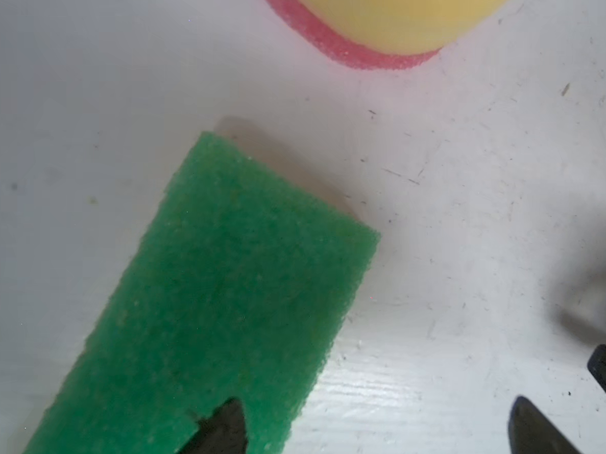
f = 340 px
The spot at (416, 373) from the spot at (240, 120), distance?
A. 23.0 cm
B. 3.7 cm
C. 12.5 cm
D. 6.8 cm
C
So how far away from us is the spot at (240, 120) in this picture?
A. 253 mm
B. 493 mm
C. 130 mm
C
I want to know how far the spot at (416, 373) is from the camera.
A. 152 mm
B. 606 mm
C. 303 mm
A
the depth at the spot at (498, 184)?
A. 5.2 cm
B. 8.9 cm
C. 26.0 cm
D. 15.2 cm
D
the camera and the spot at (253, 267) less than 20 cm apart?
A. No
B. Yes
B
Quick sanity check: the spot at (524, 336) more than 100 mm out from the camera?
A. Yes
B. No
A
